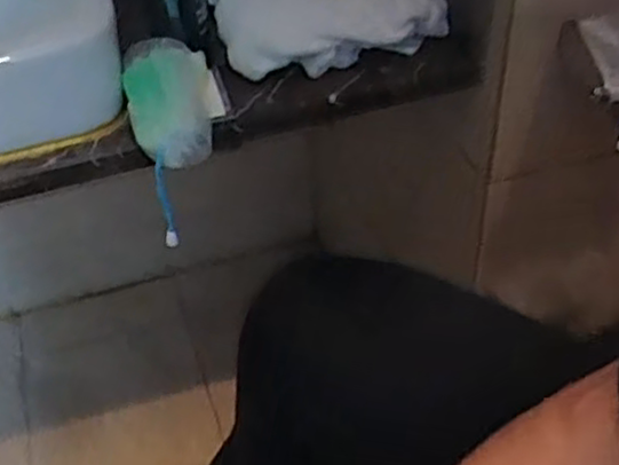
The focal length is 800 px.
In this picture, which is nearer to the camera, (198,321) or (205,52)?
(205,52)

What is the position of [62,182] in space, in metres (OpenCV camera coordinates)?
(-0.223, -0.045, 0.698)

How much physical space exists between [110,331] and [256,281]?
0.293 meters

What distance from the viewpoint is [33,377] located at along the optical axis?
1307mm

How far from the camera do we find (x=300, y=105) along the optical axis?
720 mm

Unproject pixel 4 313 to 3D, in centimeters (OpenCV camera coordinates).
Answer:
(-54.8, 14.6, 138.6)

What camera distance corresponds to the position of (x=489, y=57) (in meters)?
0.748

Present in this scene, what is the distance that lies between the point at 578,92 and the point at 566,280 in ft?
1.348

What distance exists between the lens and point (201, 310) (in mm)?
1478

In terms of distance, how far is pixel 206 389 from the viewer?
4.191ft

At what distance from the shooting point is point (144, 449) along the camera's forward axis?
123.5cm

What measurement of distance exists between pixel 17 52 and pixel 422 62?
0.367 meters

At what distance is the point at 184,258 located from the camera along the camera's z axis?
1.446 m

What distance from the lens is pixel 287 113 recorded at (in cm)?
71.8

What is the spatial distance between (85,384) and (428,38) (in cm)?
87.2

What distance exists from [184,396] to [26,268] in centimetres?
34.7

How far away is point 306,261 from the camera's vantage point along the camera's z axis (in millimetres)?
576

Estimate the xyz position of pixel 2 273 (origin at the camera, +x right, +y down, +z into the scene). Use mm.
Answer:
(-522, 70, 1311)

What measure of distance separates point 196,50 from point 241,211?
72.1 cm
